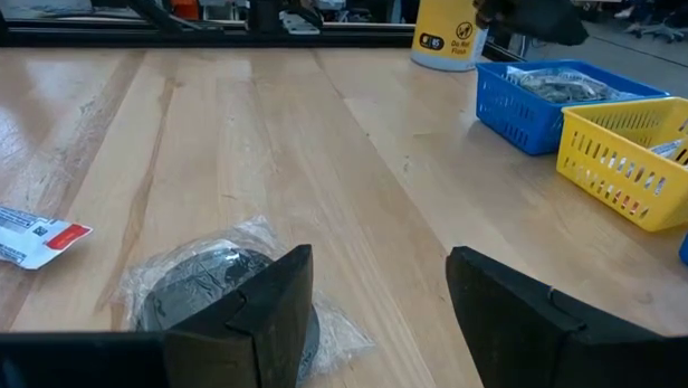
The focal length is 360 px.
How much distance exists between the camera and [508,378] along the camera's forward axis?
2.95 inches

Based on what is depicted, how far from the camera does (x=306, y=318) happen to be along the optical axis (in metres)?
0.095

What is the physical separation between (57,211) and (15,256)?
0.180 feet

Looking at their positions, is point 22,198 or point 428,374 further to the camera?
point 22,198

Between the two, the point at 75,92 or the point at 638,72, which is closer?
the point at 75,92

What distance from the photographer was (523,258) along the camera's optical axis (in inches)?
9.29

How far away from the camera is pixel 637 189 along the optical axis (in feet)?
0.847

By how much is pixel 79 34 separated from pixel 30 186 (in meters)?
0.332

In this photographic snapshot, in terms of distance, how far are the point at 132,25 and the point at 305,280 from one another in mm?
575

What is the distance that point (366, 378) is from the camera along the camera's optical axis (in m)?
0.165

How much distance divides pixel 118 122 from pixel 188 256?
8.12 inches

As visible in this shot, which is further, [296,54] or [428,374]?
[296,54]

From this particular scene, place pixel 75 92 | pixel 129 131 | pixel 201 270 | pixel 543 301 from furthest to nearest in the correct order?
pixel 75 92, pixel 129 131, pixel 201 270, pixel 543 301

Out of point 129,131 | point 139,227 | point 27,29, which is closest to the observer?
point 139,227

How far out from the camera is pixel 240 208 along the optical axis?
0.833 ft

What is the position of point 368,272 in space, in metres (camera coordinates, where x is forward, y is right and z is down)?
(0.216, 0.014, 0.046)

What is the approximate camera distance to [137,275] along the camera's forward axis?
0.650 feet

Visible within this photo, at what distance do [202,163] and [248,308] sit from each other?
25.0 cm

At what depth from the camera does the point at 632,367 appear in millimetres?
46

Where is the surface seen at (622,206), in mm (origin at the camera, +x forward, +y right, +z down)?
(274, 210, 9)

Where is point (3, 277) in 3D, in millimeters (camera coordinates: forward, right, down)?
(193, -180, 44)

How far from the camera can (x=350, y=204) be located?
267mm

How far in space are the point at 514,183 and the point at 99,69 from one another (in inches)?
18.52
